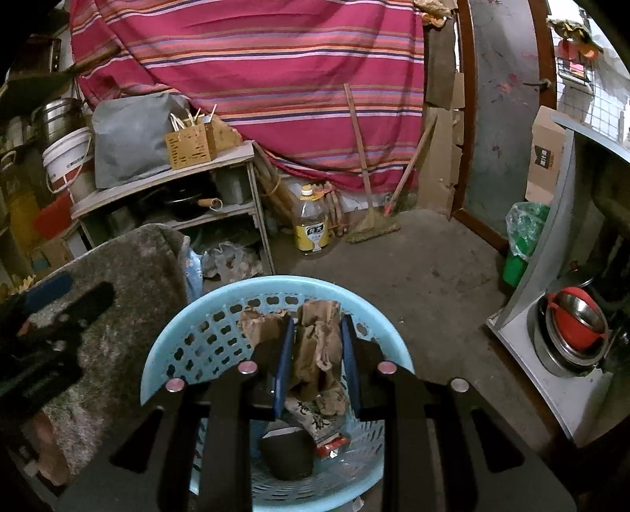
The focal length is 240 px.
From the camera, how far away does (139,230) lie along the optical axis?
0.429 metres

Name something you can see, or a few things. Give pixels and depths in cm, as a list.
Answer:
- basket (173, 338): 21.7 cm

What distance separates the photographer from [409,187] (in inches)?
54.38

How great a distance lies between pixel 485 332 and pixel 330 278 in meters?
0.685

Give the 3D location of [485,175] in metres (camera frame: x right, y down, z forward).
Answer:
(0.943, -0.466, 1.044)

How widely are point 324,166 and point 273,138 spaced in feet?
0.999

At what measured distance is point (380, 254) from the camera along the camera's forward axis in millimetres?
1139

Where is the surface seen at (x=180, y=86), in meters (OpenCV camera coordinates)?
(-0.593, -0.755, 0.739)

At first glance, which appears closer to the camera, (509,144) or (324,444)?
(324,444)

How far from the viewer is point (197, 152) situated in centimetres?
66.3

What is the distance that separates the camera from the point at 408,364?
179mm

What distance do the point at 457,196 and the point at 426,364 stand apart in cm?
107.8

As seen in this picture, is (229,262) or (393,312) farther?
(229,262)

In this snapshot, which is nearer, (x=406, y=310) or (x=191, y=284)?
(x=191, y=284)

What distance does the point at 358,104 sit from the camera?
1.038 m

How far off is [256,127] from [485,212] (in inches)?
51.42

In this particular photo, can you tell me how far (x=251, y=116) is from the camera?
3.055ft

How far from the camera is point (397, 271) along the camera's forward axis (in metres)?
1.039
